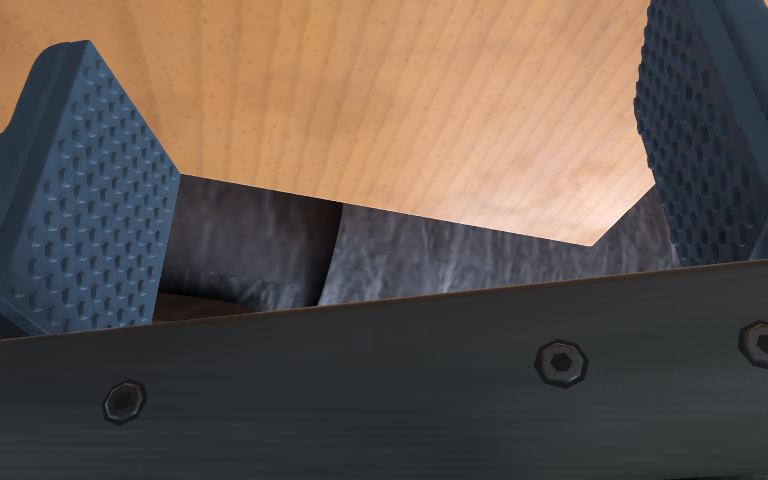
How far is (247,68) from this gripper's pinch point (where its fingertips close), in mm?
115

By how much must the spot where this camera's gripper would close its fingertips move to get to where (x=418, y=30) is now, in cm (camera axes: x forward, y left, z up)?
(9.1, -1.2, 3.6)

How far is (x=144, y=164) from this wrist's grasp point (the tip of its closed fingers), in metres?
0.05

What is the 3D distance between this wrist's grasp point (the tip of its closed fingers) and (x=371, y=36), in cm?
9.9

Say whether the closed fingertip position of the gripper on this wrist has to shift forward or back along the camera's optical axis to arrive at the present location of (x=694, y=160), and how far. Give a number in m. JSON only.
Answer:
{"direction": "back", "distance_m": 0.029}

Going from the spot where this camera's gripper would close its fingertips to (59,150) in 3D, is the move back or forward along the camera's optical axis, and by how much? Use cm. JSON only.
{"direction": "back", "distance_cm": 2.1}

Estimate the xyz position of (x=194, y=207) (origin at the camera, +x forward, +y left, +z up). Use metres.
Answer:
(0.401, 0.111, 0.019)

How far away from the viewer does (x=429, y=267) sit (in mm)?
397

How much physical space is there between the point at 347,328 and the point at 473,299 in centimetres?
1.3

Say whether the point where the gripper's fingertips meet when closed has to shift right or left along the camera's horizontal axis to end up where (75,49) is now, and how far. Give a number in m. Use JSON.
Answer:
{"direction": "left", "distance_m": 0.052}

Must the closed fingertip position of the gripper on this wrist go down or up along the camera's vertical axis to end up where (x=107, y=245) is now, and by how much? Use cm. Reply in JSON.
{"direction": "down", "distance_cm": 3.1}

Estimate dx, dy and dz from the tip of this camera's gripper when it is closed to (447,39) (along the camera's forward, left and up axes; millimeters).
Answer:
(94, -22, 34)

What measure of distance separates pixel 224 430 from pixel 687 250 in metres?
0.08

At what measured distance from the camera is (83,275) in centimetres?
10.8

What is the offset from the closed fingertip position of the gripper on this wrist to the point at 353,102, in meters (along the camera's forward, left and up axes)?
(0.116, 0.010, 0.018)

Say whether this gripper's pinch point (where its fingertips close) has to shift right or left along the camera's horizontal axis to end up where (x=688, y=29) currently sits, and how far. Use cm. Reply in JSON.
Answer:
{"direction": "right", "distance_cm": 4.4}

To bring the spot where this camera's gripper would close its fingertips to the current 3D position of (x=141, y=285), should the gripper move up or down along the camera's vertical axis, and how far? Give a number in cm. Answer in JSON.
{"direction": "down", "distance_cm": 3.9}

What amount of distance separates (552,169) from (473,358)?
22.3 centimetres

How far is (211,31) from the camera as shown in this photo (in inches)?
8.56

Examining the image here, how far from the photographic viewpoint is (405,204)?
0.964 feet
